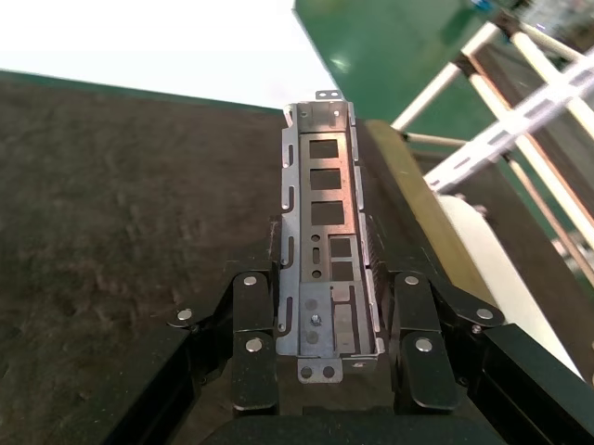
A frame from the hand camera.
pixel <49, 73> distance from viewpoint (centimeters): 23.9
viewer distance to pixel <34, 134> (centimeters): 19.8
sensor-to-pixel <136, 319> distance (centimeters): 17.8
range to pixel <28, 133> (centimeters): 19.7
